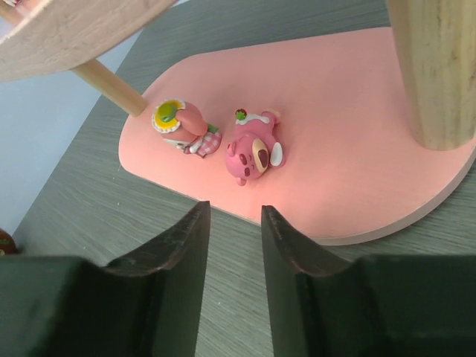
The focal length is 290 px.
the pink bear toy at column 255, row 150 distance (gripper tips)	66mm
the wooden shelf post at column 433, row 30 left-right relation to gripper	Right
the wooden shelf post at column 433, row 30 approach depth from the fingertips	27mm
